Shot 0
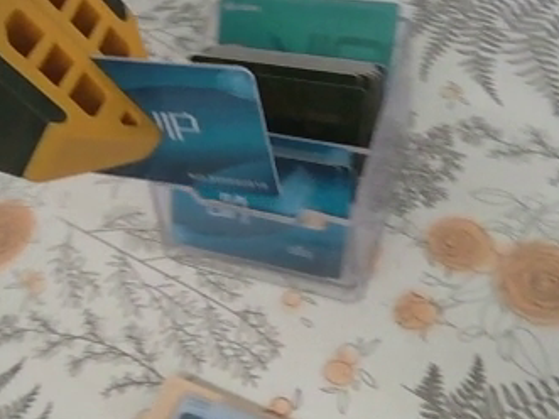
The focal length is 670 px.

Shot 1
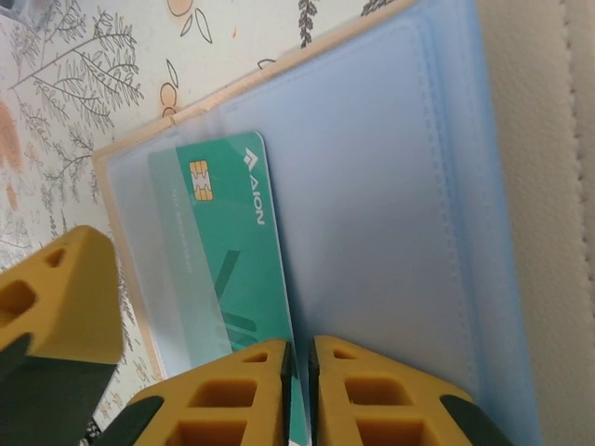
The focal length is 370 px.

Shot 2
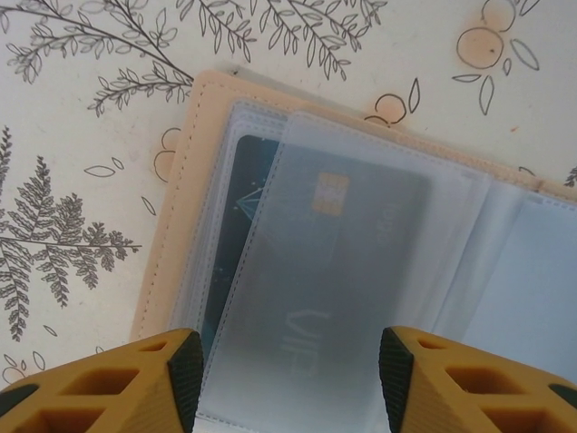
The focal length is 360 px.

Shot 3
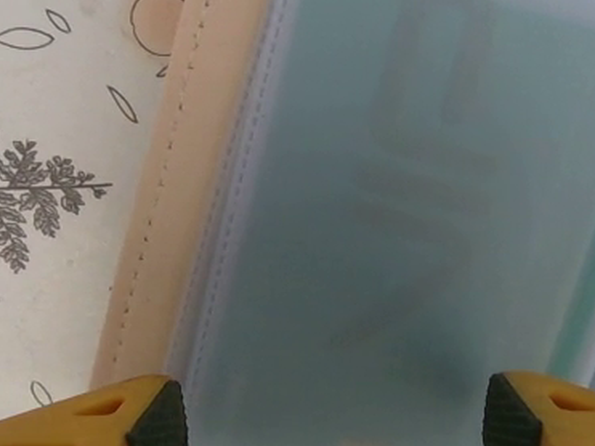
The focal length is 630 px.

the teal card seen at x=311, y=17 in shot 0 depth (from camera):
0.320 m
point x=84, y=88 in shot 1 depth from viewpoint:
0.155 m
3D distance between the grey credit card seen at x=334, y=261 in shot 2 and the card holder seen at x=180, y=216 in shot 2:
0.048 m
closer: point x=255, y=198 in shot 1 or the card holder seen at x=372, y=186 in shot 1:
The card holder seen at x=372, y=186 in shot 1
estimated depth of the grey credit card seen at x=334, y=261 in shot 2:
0.105 m
